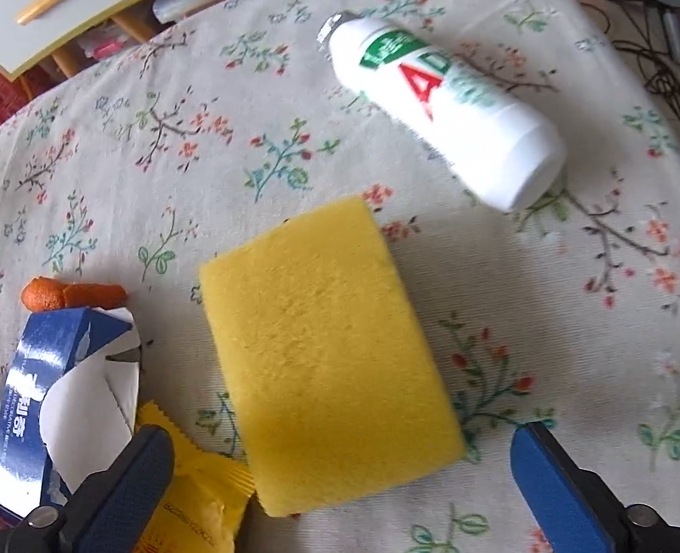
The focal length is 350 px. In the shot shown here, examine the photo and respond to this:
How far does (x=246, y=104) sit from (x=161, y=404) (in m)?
0.153

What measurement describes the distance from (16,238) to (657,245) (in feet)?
1.244

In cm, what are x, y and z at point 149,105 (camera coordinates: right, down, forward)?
(-12.1, -11.1, 20.7)

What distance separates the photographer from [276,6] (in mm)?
210

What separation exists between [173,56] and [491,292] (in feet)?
0.824

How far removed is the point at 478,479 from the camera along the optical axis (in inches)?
4.29

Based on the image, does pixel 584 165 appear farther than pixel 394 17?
No

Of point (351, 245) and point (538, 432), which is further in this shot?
point (351, 245)

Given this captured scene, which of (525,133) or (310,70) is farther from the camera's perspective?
(310,70)

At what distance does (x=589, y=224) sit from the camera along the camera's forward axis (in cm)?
12.5

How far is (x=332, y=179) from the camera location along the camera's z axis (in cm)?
15.7

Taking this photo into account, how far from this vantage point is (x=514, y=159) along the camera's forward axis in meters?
0.107

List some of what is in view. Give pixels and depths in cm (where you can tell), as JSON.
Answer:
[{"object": "torn blue box", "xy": [39, 392]}, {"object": "white bottle", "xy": [445, 107], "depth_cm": 11.6}, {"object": "yellow sponge", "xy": [325, 352], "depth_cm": 10.6}]

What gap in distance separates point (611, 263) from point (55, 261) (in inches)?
11.30

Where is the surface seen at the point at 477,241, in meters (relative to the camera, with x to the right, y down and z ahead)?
(0.050, -0.013, 0.134)

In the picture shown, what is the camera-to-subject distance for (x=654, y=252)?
115mm

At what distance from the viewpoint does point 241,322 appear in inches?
4.50

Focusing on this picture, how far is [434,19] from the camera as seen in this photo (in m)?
0.175
